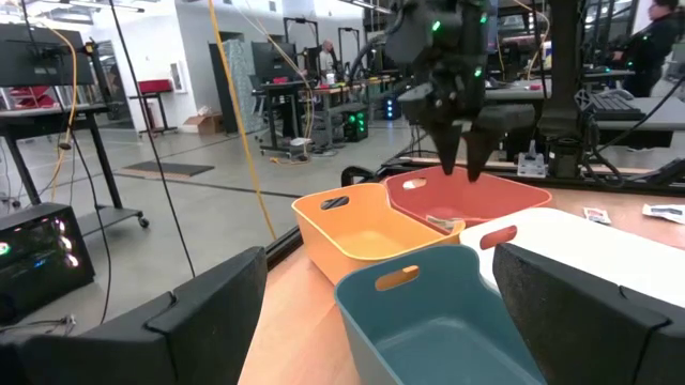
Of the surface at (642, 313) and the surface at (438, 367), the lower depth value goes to the surface at (642, 313).
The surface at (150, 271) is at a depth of one hundred eighty centimetres.
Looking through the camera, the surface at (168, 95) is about four hundred eighty-six centimetres away.
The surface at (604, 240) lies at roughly thirty-two centimetres from the camera.
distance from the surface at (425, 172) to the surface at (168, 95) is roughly five hundred twenty-one centimetres
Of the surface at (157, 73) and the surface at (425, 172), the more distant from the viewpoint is the surface at (157, 73).
